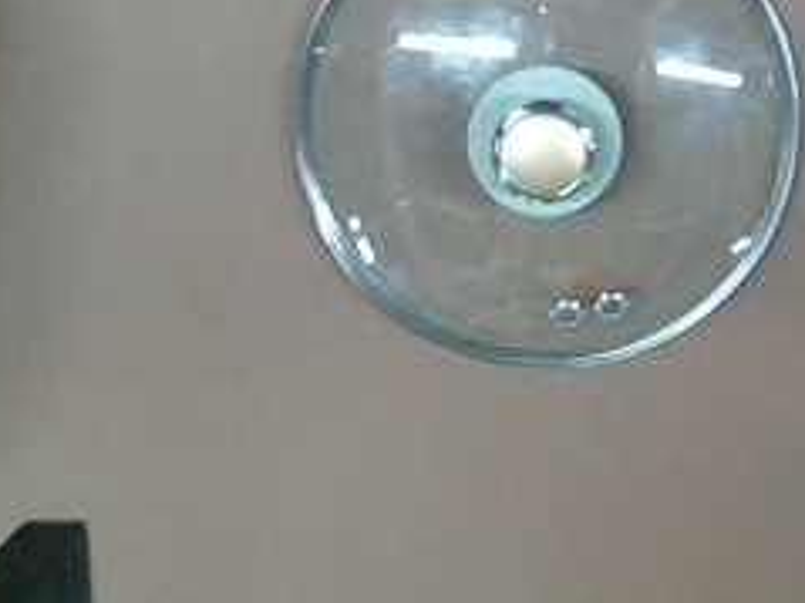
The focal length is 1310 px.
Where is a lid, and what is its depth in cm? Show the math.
Position in the image: (554, 106)
Opposite edges: (302, 96), (795, 141)
Apparent size = √((795 - 302)² + (141 - 96)²) = 495 px
Actual size ≈ 23.6 cm
Distance from the camera = focal length × actual size / apparent size = 1310 × 23.6 / 495 = 62.5 cm
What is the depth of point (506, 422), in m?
0.654
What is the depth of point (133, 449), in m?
0.661
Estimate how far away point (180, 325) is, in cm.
64.9
